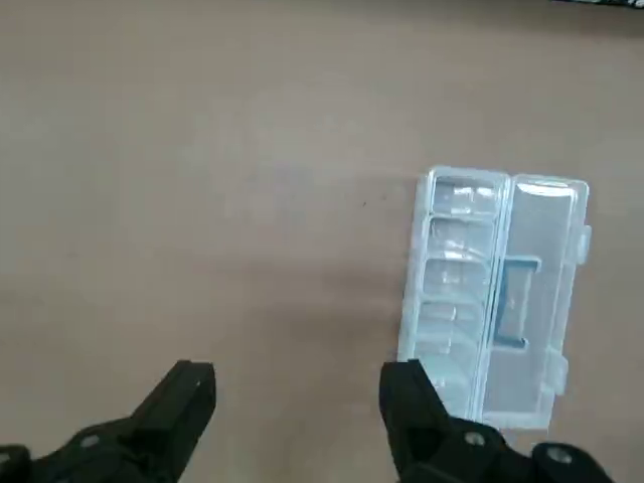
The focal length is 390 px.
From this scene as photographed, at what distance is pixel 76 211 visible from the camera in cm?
60.7

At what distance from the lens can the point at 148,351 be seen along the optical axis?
63.2 cm

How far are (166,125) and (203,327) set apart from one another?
0.322m

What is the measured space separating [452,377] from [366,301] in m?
0.170

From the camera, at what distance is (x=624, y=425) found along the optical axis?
654mm

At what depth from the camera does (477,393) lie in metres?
0.552

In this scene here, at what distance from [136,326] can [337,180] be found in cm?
40.0

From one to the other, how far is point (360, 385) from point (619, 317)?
1.441 feet

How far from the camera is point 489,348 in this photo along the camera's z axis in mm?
544

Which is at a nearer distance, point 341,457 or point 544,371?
point 544,371

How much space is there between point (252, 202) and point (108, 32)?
0.331 metres

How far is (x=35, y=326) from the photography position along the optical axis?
62.5cm

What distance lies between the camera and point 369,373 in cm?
63.8

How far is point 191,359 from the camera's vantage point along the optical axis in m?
0.631

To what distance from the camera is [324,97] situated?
0.592 meters

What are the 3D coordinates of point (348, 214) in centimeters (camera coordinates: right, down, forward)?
(3.7, -4.8, 61.1)

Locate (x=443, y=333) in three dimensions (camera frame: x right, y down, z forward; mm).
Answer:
(175, 130, 576)

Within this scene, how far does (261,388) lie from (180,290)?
208 mm

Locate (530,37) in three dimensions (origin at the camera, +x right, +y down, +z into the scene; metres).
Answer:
(0.312, -0.316, 0.584)
